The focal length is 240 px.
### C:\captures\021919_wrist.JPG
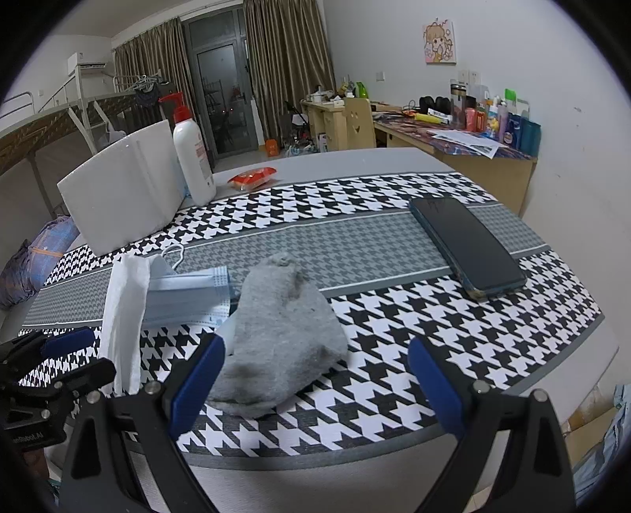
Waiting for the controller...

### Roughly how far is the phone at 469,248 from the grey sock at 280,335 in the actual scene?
7.5 in

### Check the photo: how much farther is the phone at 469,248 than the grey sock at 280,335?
2.2 in

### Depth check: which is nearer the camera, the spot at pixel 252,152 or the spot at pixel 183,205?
The spot at pixel 183,205

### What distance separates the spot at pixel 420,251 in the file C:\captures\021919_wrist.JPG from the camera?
8.8 in

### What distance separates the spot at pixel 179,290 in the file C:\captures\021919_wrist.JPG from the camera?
6.1 in

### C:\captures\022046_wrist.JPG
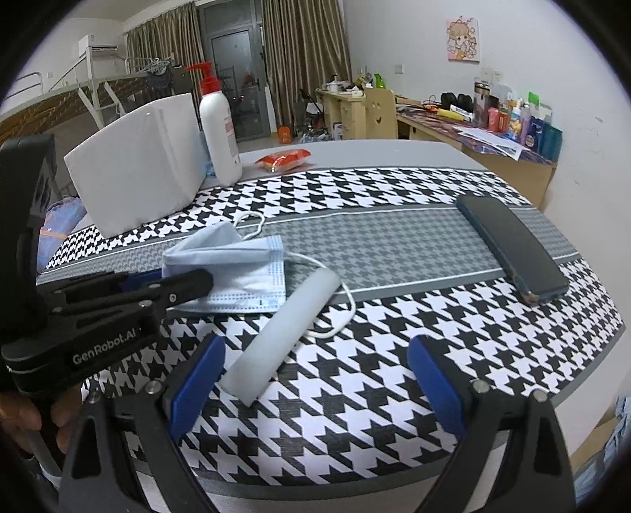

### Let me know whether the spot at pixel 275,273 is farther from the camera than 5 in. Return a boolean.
True

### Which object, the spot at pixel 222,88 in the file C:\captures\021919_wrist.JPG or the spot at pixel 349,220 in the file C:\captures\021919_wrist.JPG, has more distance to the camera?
The spot at pixel 222,88 in the file C:\captures\021919_wrist.JPG

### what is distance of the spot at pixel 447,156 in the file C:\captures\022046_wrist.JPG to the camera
15.3 in

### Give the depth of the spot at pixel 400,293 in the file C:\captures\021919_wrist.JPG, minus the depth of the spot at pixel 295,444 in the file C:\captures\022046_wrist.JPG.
3.4 in

